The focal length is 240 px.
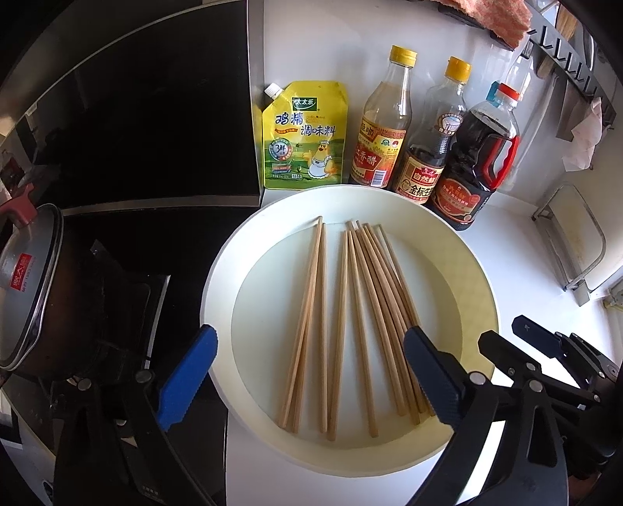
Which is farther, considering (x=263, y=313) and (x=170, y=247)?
(x=170, y=247)

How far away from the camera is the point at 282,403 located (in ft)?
0.619

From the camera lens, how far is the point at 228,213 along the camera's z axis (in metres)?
0.340

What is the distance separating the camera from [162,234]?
31.3cm

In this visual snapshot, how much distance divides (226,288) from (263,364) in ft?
0.265

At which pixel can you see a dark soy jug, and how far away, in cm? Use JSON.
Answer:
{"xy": [479, 164], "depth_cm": 26.1}

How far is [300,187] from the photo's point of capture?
36.7 centimetres

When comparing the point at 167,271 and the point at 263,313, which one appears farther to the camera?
the point at 167,271

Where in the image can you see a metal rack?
(572, 241)

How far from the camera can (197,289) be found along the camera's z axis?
272mm

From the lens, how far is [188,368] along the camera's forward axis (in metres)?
0.076

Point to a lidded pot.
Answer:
(35,280)

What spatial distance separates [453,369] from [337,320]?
17.2cm

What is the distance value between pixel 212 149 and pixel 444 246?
32.5cm

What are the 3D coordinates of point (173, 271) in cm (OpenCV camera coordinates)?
(-18.5, 1.4, 28.2)

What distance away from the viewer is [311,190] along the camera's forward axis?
0.256m

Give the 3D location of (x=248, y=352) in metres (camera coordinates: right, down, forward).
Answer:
(-0.061, 0.088, 0.213)

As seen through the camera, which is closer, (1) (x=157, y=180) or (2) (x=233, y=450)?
(2) (x=233, y=450)

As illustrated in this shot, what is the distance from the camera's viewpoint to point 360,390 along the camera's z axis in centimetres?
19.9

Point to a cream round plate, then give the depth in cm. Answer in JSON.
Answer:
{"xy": [479, 280], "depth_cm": 22.0}

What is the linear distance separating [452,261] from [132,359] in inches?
16.00

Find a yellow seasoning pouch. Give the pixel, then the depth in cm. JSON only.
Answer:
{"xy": [302, 136], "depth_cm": 31.9}
